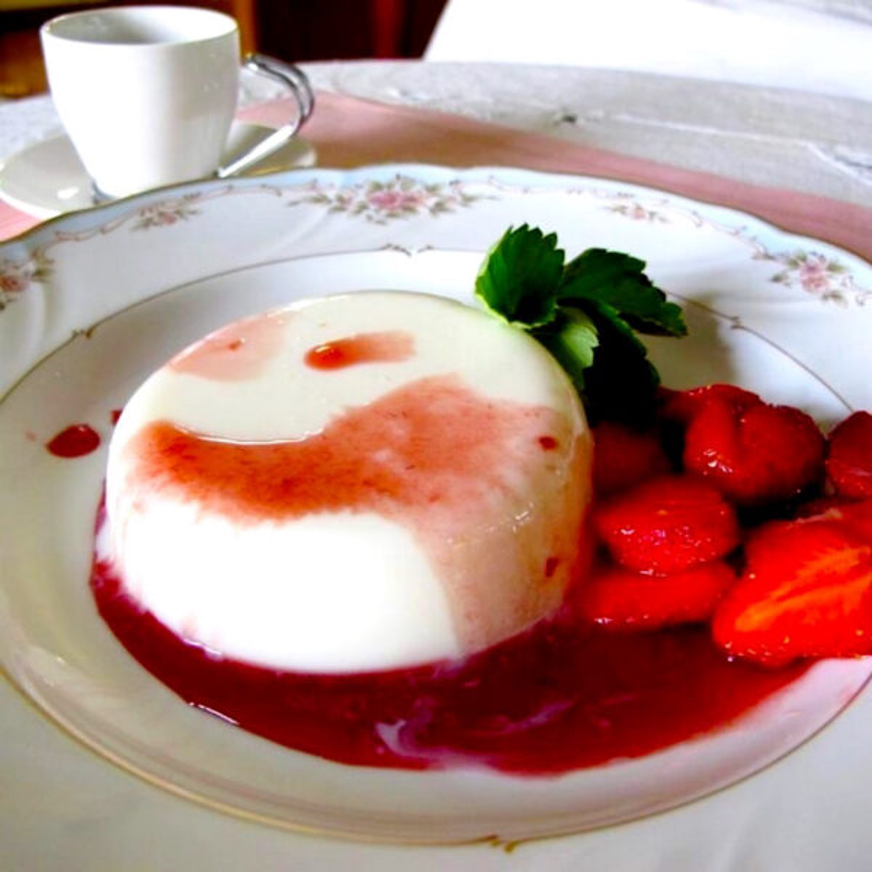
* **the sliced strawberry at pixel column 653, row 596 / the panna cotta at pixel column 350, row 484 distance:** 4.9 cm.
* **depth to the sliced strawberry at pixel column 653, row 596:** 25.1 cm.
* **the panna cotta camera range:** 24.9 cm.
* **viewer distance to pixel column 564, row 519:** 25.8 cm.
